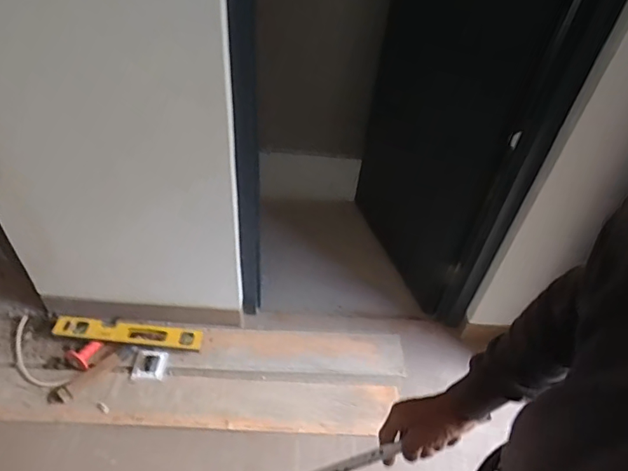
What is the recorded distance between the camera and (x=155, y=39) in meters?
0.823

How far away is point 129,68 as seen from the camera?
882 millimetres

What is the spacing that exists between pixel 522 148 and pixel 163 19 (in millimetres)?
1096

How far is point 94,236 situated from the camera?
4.004 ft

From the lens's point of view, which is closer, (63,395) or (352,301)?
(63,395)

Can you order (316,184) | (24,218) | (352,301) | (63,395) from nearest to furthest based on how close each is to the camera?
1. (24,218)
2. (63,395)
3. (352,301)
4. (316,184)

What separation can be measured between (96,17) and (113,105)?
0.194m

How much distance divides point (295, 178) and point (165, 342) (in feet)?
2.836

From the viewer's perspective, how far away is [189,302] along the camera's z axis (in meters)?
1.410

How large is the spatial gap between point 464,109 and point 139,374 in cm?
117.8

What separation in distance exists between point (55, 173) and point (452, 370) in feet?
3.909

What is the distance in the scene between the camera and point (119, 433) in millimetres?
1238

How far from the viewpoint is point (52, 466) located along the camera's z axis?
3.831ft

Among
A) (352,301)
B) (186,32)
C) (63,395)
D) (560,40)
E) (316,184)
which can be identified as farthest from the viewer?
(316,184)

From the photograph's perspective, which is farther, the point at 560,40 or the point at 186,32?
the point at 560,40

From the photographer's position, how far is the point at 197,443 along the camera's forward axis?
1.264 m

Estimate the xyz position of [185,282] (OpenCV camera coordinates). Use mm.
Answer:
(-377, 136, 1357)

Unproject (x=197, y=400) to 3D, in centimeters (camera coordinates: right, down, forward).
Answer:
(-33.1, 46.4, 132.3)

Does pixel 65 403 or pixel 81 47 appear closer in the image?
pixel 81 47

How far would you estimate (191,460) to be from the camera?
4.099 ft

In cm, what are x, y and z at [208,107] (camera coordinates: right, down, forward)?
(-21.8, -26.5, 95.0)

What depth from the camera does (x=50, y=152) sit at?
1036mm

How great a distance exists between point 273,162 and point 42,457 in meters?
1.230
